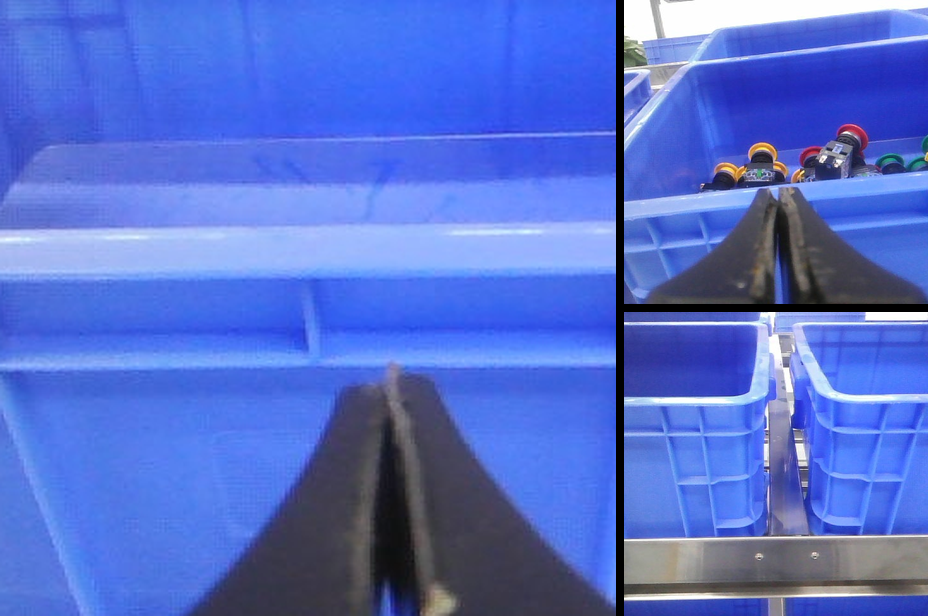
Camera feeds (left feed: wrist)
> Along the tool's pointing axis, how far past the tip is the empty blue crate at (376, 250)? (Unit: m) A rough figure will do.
About 0.06 meters, forward only.
